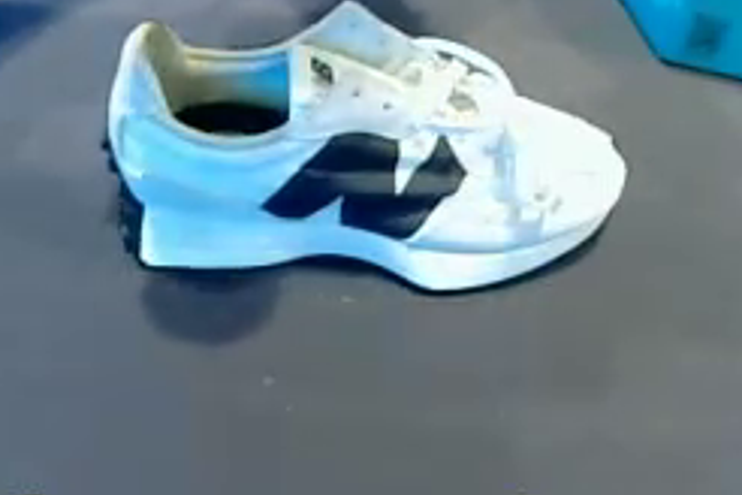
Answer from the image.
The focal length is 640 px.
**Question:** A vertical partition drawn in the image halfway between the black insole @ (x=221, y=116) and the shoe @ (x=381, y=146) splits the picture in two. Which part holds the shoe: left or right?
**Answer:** Right.

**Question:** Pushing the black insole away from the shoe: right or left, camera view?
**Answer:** Left.

